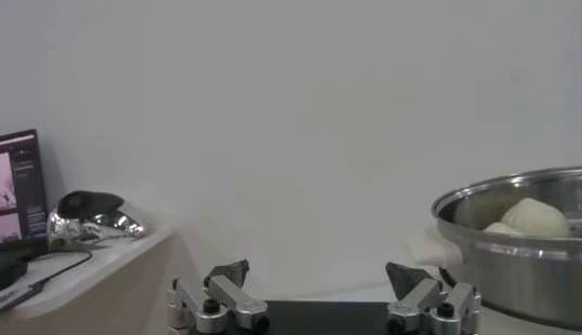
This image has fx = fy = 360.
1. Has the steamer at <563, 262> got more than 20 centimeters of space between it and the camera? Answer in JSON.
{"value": true}
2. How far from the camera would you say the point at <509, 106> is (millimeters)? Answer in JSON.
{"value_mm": 676}
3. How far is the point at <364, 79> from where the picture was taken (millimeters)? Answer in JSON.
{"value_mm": 710}
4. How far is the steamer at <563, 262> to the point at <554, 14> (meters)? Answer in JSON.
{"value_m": 0.610}
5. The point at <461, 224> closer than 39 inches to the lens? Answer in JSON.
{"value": true}
